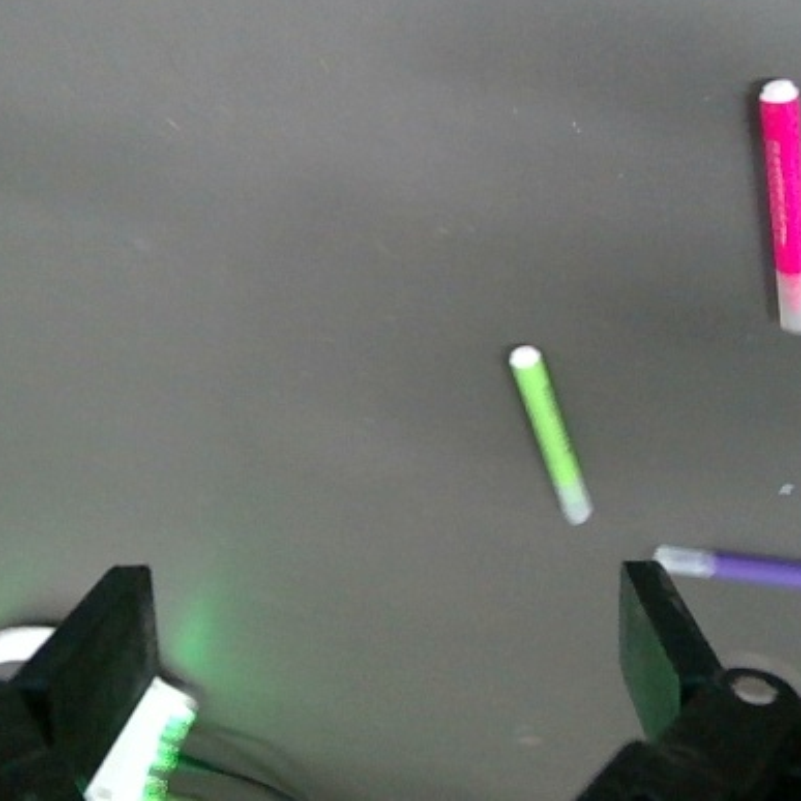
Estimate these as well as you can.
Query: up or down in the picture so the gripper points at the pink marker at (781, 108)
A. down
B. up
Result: B
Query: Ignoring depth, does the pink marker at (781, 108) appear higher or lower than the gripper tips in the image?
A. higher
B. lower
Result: A
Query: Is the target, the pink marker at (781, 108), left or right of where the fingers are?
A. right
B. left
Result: A
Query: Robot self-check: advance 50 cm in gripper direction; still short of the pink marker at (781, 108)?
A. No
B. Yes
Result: A
